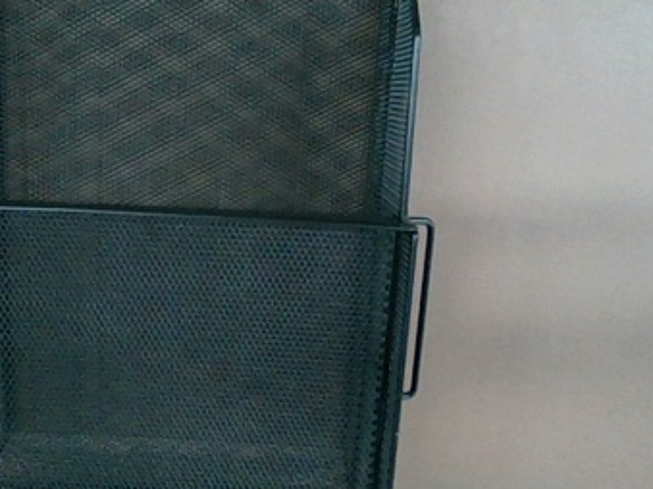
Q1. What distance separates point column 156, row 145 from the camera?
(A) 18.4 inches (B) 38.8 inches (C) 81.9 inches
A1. A

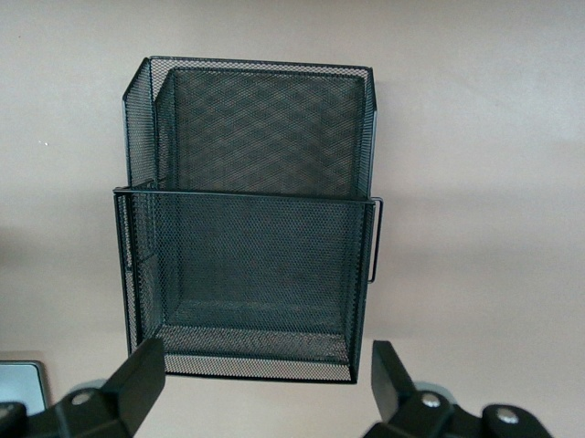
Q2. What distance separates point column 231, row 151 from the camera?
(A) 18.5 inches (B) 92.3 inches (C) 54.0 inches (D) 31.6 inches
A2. A

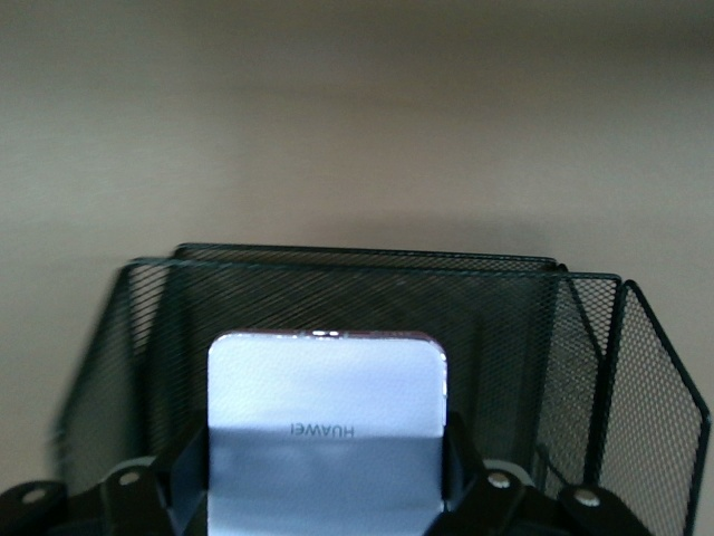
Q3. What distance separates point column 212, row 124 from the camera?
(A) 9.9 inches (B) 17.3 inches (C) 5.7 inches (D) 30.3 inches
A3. A

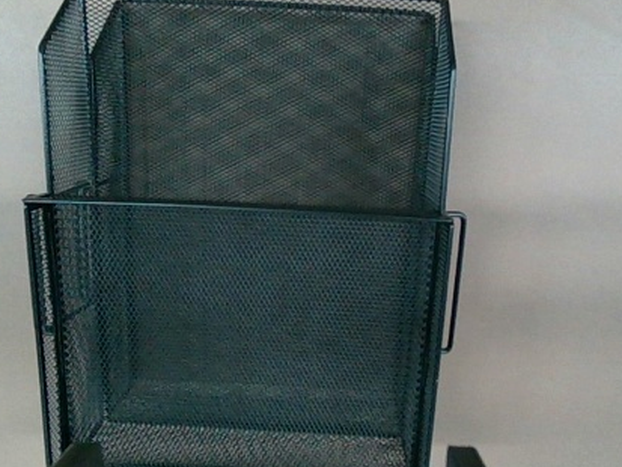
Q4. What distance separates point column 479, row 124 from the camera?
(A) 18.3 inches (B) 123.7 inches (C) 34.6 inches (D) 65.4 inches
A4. A

